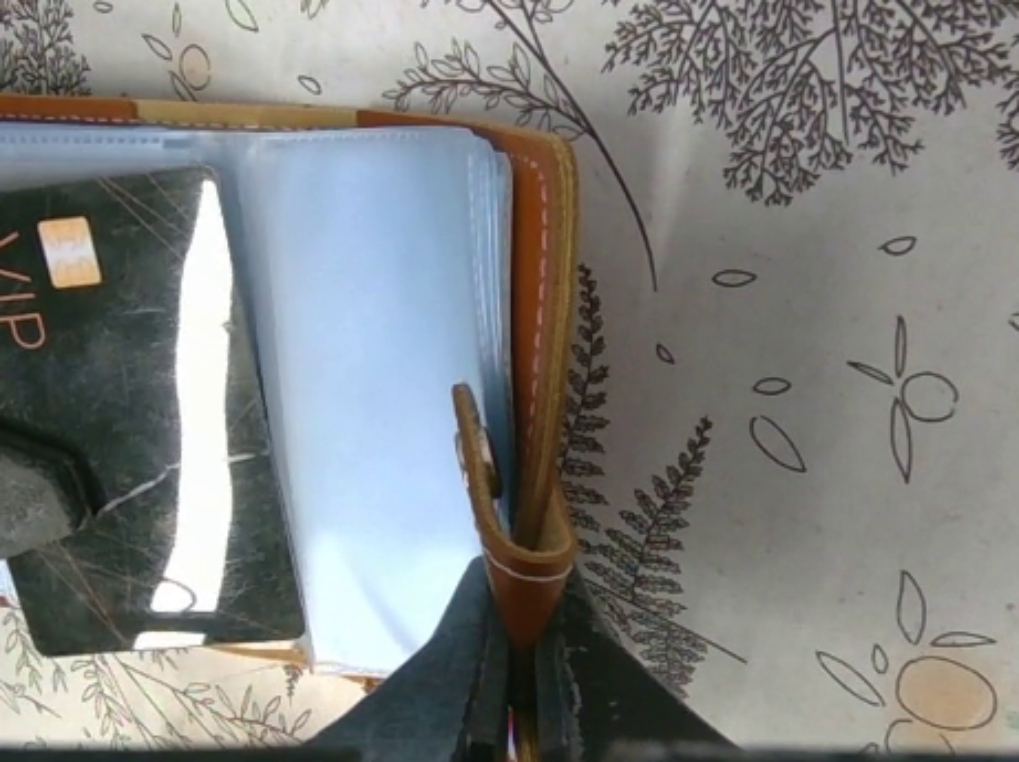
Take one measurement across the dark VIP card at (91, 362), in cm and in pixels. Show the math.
Real span ≈ 8.0 cm
Edge pixels: (59, 187), (144, 643)
Apparent span = √((144 − 59)² + (643 − 187)²) = 464 px
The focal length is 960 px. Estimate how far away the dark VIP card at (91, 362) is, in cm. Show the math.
Depth = focal length × real span / apparent span = 960 × 8.0 / 464 = 16.6 cm
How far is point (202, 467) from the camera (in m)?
0.162
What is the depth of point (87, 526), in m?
0.167
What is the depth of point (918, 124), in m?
0.113
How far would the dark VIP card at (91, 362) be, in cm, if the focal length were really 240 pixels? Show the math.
Depth = focal length × real span / apparent span = 240 × 8.0 / 464 = 4.1 cm
